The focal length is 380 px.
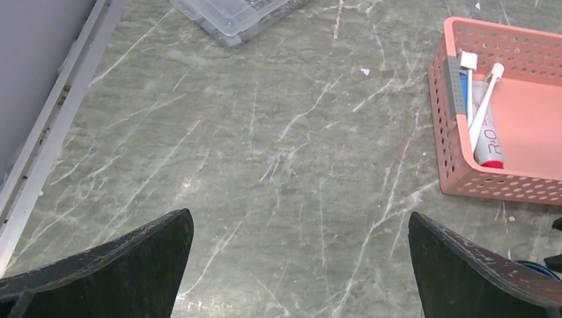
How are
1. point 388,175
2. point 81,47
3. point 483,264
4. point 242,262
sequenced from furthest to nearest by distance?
point 81,47 > point 388,175 > point 242,262 > point 483,264

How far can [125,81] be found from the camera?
465 millimetres

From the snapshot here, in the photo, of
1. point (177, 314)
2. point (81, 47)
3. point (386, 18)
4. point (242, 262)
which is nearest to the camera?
point (177, 314)

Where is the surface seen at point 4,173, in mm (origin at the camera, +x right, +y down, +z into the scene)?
(-291, 16, 426)

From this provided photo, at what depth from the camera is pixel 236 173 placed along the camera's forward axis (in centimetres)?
42.3

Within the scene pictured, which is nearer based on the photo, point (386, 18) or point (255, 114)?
point (255, 114)

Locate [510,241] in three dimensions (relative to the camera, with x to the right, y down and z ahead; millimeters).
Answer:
(265, 95, 412)

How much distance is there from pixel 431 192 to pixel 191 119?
291mm

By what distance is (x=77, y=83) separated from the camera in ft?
1.54

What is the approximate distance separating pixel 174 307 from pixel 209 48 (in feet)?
1.03

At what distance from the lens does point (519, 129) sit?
1.578ft

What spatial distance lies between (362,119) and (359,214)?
126mm

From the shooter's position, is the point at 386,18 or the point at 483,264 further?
the point at 386,18

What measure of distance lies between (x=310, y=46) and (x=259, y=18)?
7.7 centimetres

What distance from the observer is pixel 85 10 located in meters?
0.54

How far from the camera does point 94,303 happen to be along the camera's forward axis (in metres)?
0.09

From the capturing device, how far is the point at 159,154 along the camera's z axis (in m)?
0.43

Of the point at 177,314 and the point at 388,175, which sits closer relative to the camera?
the point at 177,314

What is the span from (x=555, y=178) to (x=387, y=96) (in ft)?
0.71

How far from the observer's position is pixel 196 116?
45.2cm

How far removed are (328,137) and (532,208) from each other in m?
0.27

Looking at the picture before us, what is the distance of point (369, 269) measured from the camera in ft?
1.26

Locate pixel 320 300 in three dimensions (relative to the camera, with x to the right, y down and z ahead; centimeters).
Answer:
(3.9, 14.0, 36.8)
